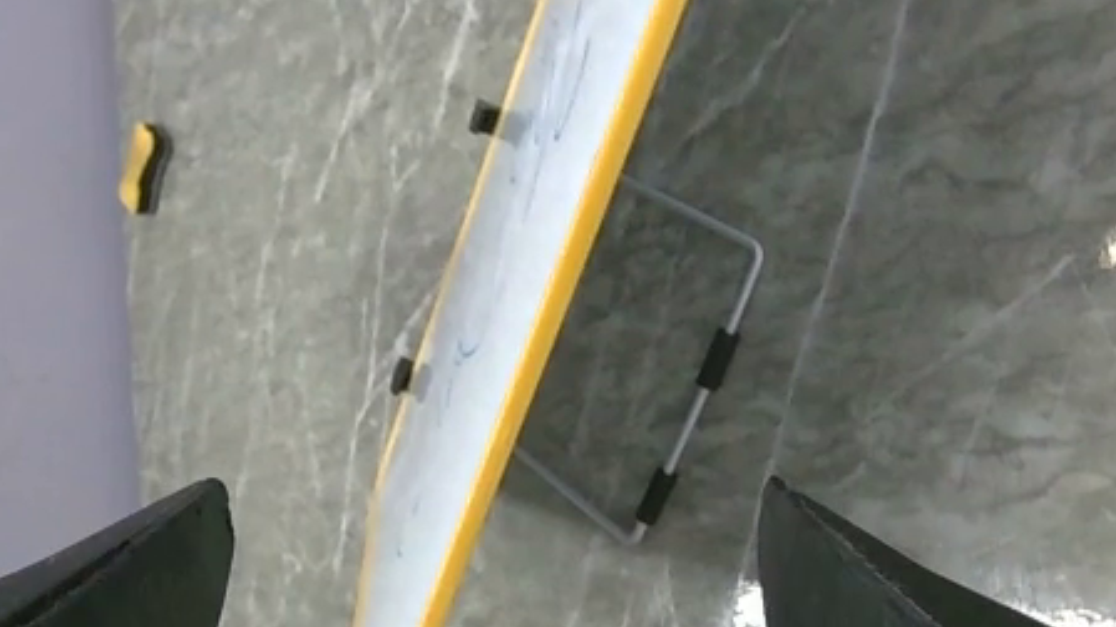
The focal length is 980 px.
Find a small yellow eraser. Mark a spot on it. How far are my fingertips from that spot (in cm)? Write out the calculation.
Where the fingertips would meet: at (489, 504), depth ≈ 14.9 cm
Small yellow eraser: at (142, 167), depth ≈ 79.8 cm
Forward = object depth - fingertip depth = 79.8 - 14.9 = 64.9 cm
Right of the fingertips ≈ -30.8 cm
Down from the fingertips ≈ -19.5 cm
Distance = sqrt(forward^2 + right^2 + down^2) = sqrt(64.9^2 + (-30.8)^2 + (-19.5)^2) = 74.4 cm
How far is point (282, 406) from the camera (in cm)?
68.8
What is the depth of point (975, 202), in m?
0.35
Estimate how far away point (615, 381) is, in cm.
47.1
